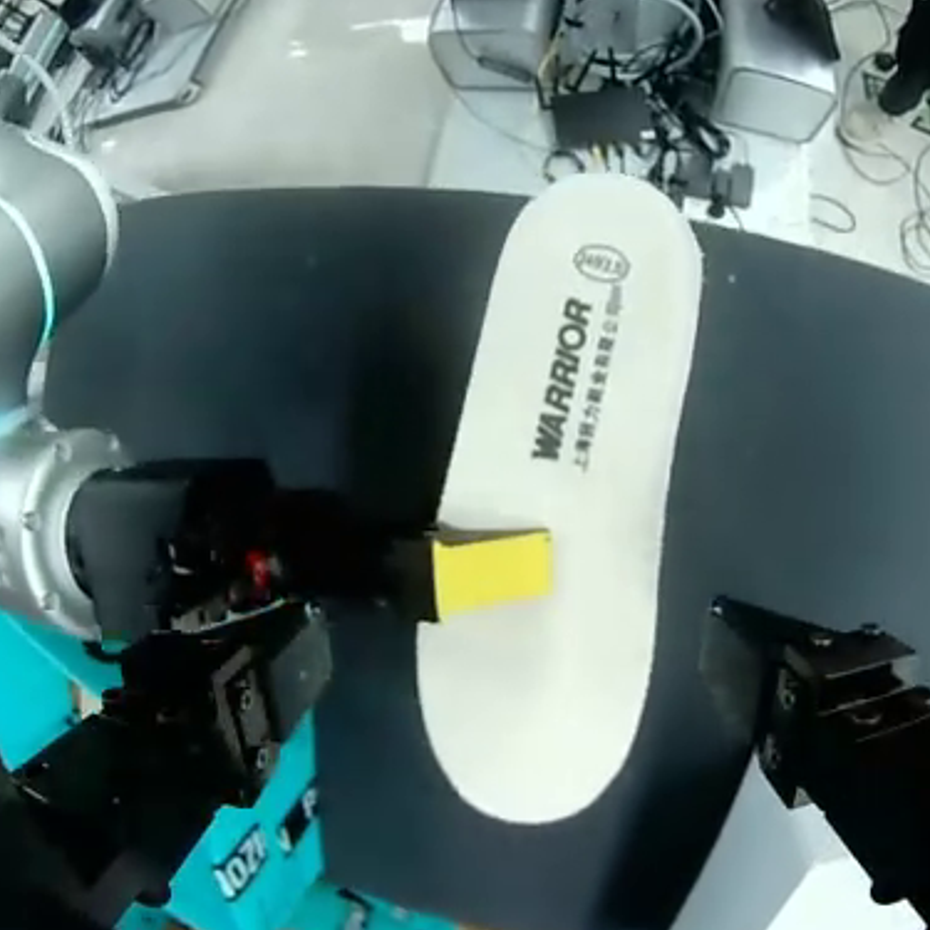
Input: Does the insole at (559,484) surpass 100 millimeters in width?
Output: no
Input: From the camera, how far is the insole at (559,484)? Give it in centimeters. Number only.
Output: 16.4
